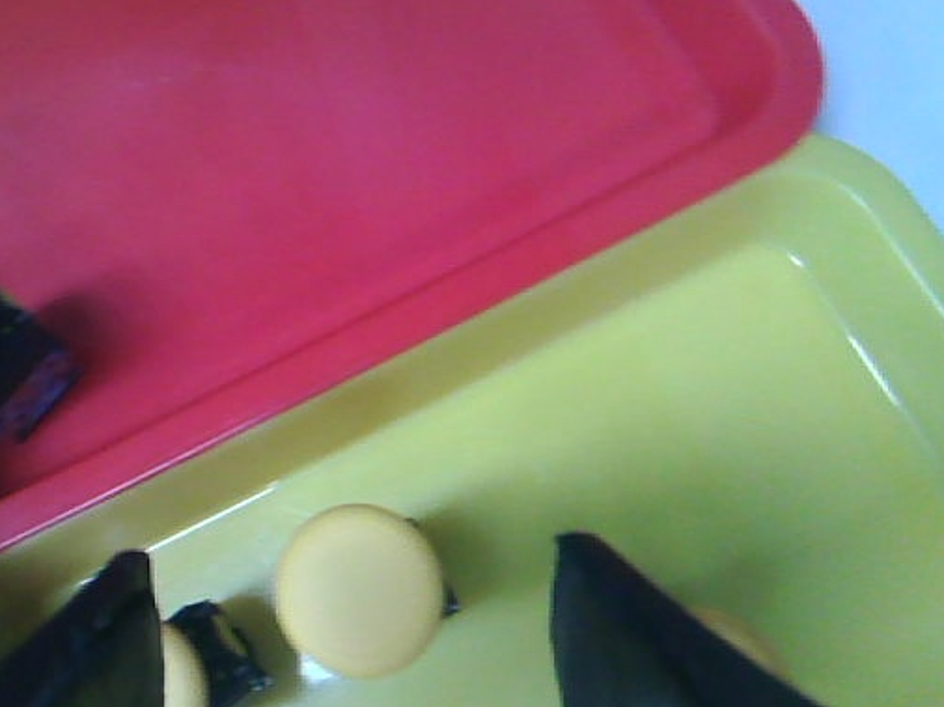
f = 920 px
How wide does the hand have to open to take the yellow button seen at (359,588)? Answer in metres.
about 0.037 m
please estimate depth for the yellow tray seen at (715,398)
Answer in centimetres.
about 28.1 cm
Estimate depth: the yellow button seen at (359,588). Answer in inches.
about 8.1 in
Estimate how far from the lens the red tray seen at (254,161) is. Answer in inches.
about 12.5 in
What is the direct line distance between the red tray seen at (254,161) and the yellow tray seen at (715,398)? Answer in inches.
about 6.7 in
